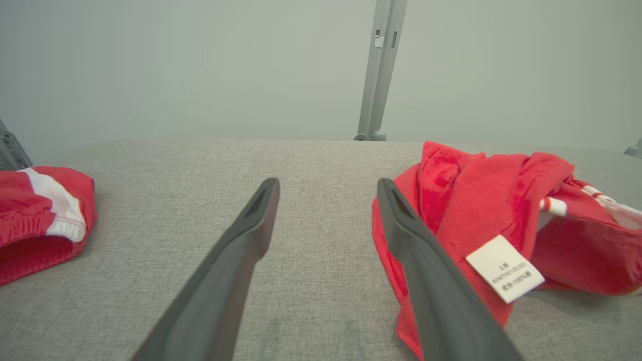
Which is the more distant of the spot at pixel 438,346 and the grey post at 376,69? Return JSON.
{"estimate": "grey post at 376,69"}
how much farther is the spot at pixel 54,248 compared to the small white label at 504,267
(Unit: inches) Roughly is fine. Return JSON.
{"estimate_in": 2}
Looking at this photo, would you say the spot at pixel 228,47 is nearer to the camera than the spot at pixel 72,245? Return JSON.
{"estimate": false}
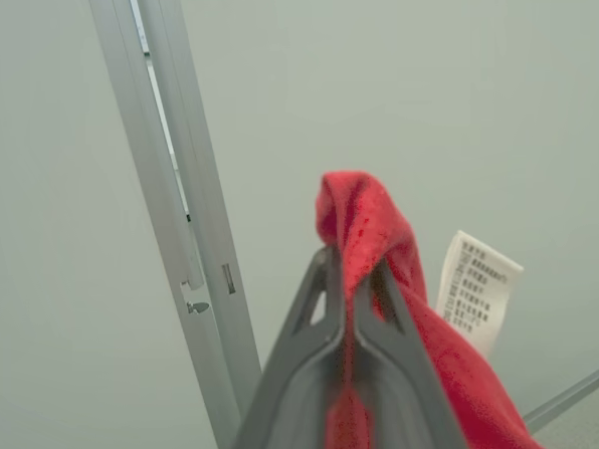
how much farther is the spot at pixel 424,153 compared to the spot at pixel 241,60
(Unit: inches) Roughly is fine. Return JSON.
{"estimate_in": 4}
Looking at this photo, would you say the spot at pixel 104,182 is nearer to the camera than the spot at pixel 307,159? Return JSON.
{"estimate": true}
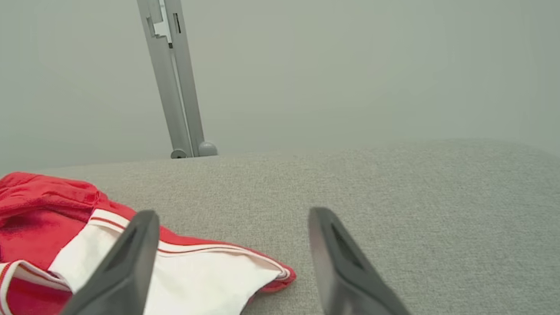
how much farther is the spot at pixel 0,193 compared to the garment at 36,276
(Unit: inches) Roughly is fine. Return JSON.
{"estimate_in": 2}
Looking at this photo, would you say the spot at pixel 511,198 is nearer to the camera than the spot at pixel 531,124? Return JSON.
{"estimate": true}
